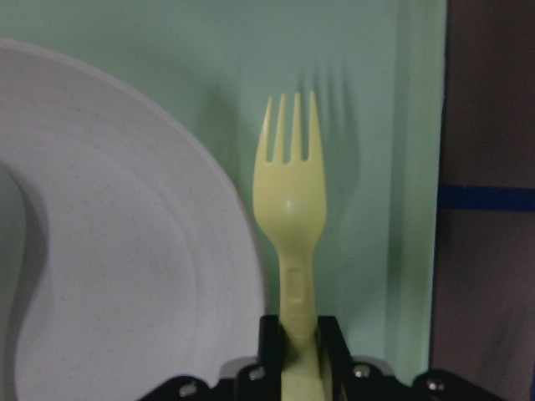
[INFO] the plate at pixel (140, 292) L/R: Left.
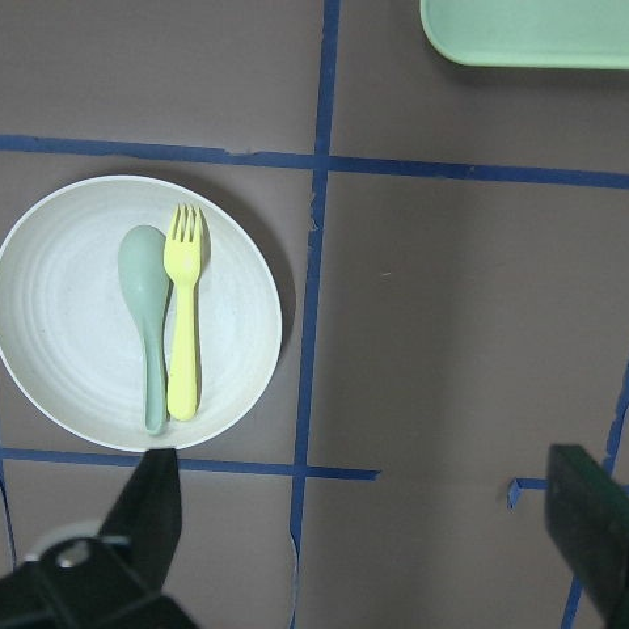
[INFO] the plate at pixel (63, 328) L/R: Left.
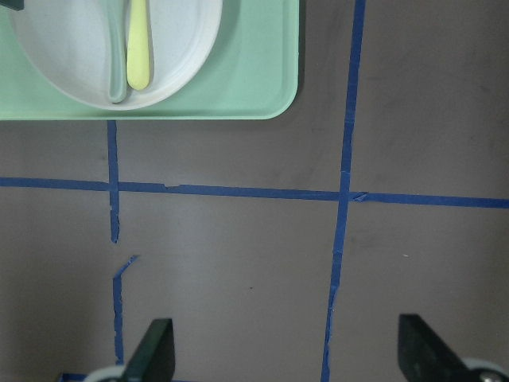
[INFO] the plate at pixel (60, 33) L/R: Left.
